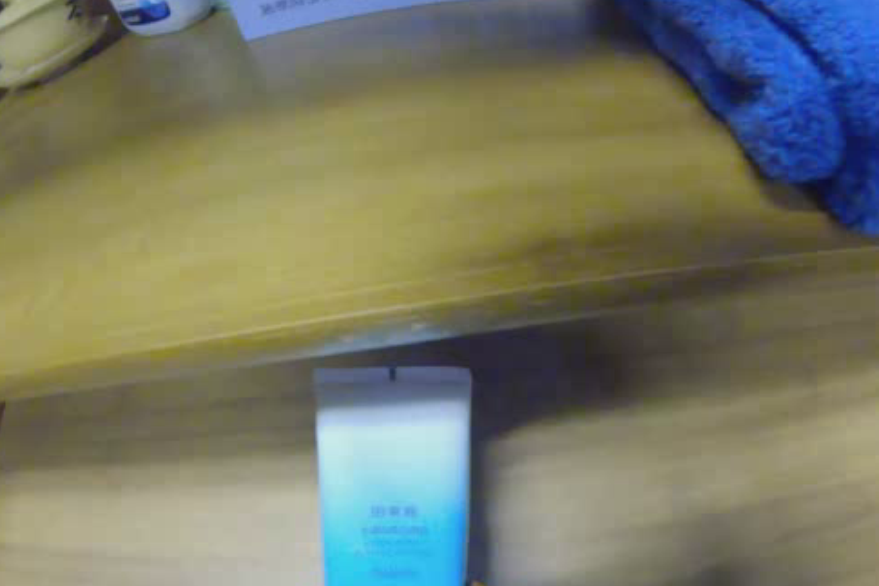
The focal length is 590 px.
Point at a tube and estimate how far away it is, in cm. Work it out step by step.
Position in the image: (394, 410)
Edges: (325, 556), (464, 556)
Span in the image = 464 - 325 = 139 px
Actual span ≈ 3.2 cm
Distance = focal length · actual span / span in the image = 590 · 3.2 / 139 = 13.6 cm
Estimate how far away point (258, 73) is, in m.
0.198
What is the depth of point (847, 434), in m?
0.180
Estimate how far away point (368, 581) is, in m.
0.130
